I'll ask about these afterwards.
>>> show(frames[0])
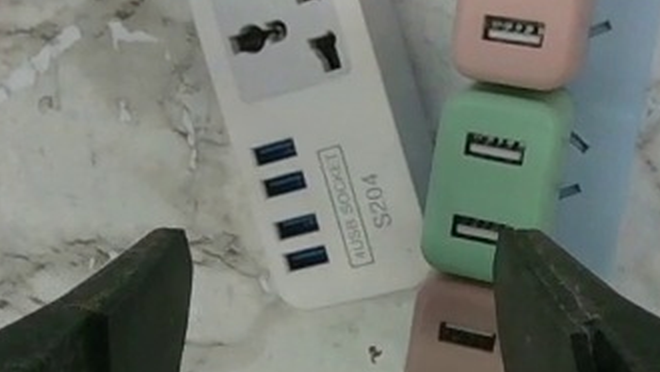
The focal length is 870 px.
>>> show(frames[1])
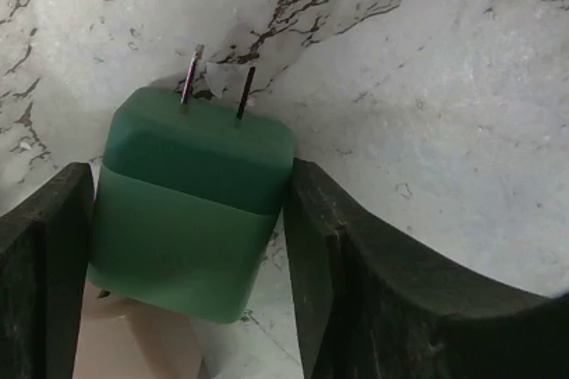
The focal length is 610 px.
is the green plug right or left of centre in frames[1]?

Left

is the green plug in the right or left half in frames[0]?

Right

